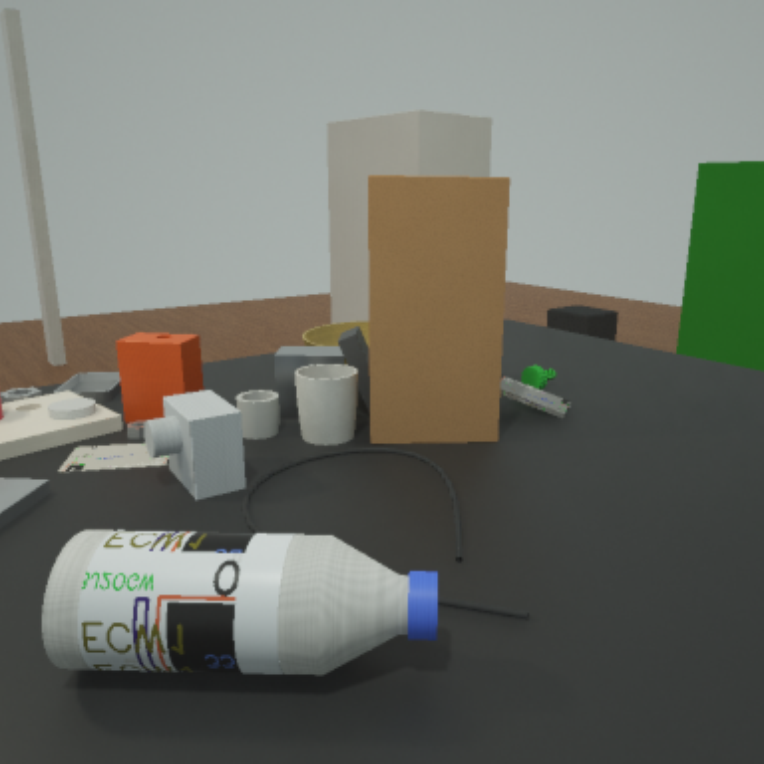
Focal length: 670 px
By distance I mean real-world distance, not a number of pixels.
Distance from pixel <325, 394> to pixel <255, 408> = 0.068 m
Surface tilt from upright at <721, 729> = 90 degrees
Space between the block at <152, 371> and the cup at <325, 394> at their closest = 0.110 m
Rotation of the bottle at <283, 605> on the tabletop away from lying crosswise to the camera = 4 degrees
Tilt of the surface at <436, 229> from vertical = 0 degrees
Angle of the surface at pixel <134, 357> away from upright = 0 degrees
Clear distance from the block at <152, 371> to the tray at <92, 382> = 0.055 m
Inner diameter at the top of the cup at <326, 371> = 0.051 m
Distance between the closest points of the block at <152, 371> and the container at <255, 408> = 0.054 m
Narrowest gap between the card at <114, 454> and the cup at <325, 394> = 0.104 m
